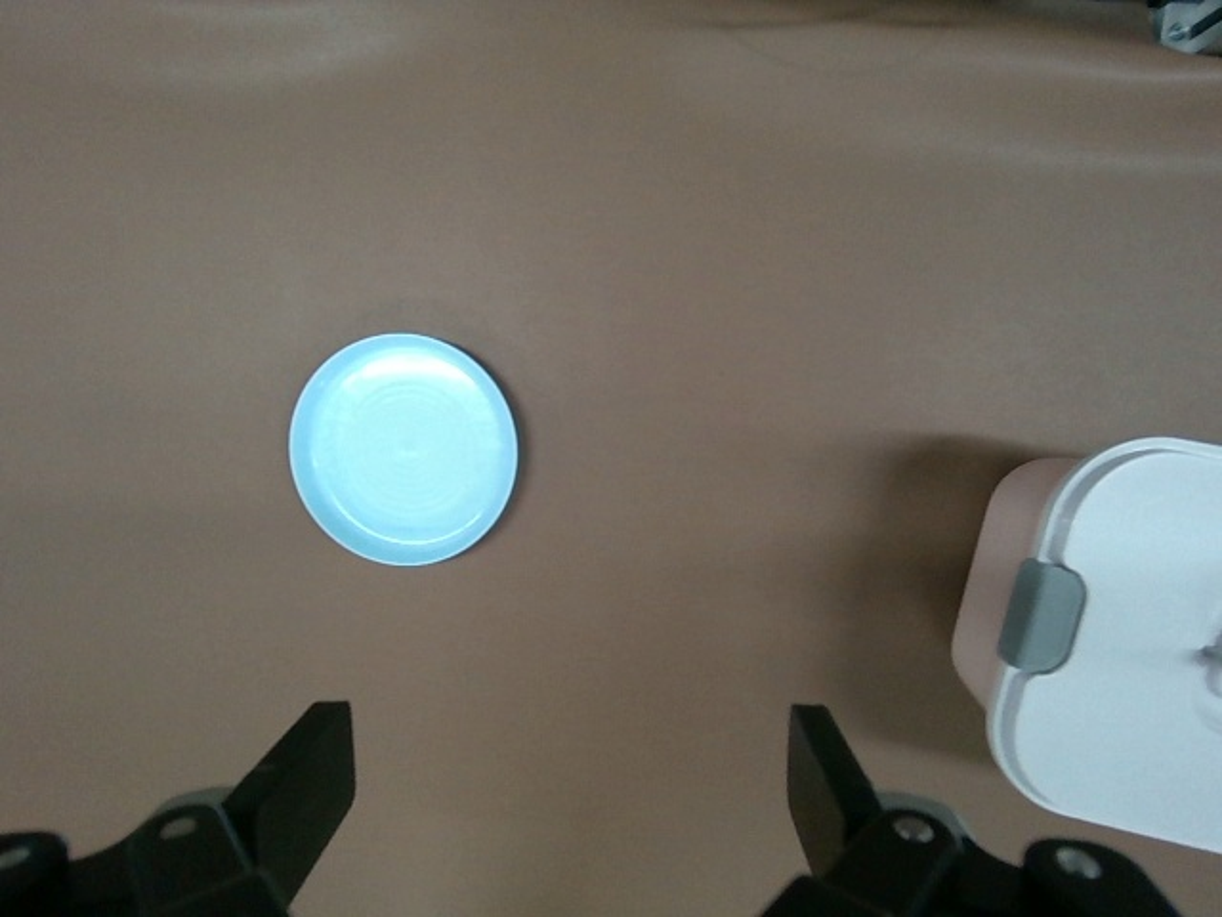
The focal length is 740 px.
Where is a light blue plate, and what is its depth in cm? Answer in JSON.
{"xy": [401, 438], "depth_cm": 59.8}
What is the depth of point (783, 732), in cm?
61.0
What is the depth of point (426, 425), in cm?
59.5
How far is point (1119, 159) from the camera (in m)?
0.549
